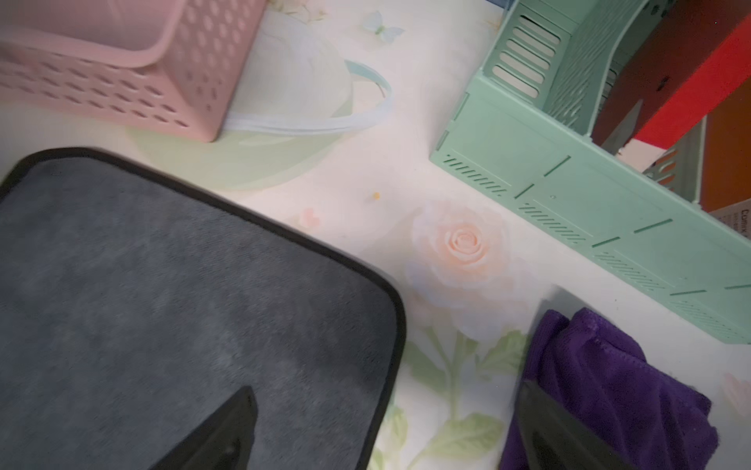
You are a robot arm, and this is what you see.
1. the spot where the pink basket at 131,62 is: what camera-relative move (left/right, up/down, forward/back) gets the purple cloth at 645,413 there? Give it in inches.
left: 13.6, up: 8.6 and back: 2.3
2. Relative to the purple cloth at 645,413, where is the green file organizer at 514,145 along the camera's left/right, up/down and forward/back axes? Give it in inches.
left: 4.2, up: 7.5 and back: 0.4
